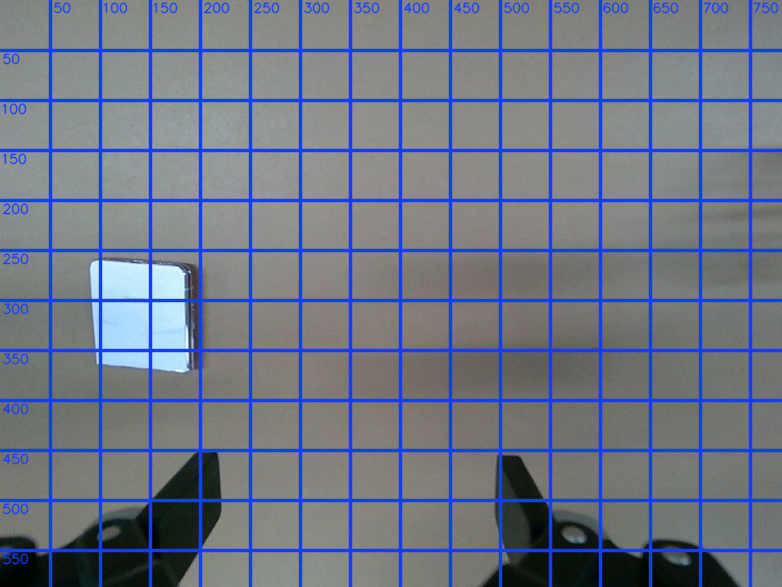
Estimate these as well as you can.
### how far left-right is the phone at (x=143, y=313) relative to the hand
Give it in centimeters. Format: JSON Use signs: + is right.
{"right_cm": -17.8}

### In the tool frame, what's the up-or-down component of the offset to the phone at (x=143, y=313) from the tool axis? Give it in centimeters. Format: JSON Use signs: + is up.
{"up_cm": 2.3}

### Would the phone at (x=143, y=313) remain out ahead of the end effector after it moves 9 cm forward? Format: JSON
{"answer": true}

